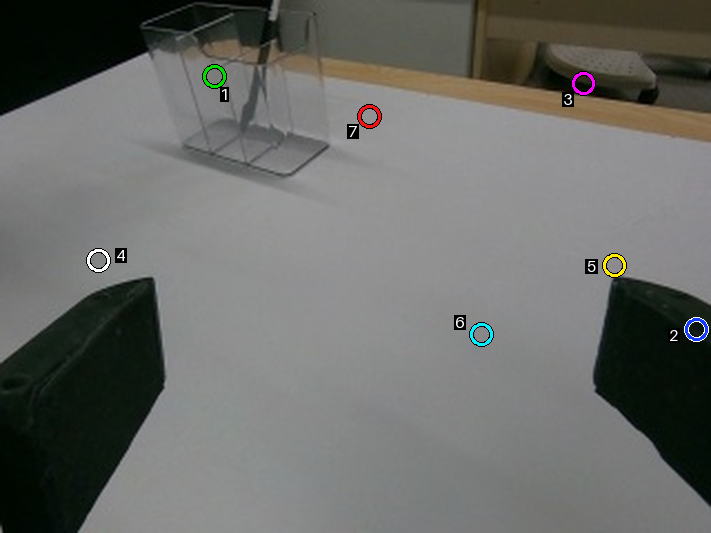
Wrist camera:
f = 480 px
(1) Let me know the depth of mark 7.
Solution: 17.1 in
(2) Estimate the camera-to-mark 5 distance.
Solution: 10.8 in
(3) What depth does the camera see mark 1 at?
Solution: 13.4 in
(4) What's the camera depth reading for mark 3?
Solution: 69.3 in
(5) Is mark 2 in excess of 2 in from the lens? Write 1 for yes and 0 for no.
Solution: 1
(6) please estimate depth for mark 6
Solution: 9.6 in
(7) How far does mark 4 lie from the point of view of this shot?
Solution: 12.1 in
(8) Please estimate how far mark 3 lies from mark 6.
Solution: 72.0 in
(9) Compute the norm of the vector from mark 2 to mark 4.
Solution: 12.6 in
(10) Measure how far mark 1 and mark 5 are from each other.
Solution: 11.3 in
